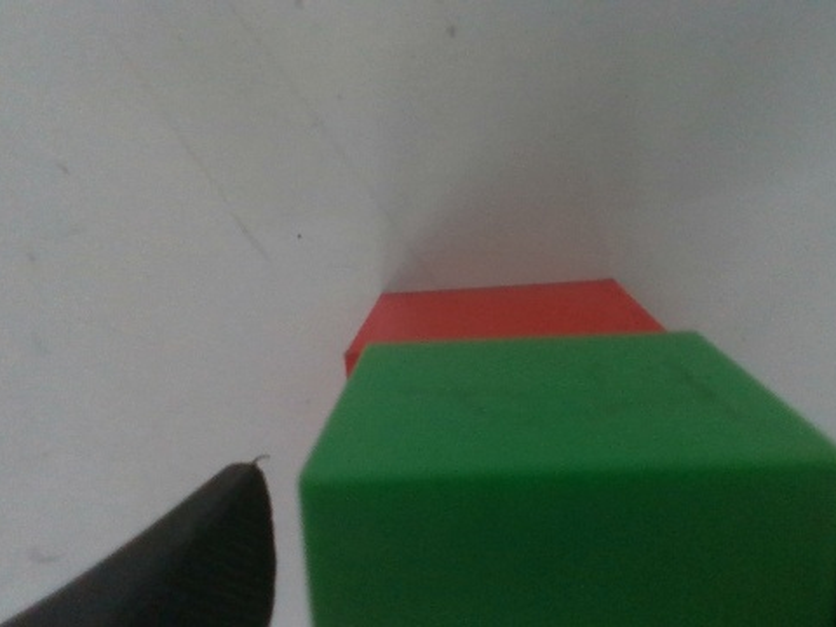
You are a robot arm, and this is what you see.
To line the gripper up with the green cube, it should move zero inches to the right and one inch up.
Along the camera's viewing axis, the green cube is three inches out.
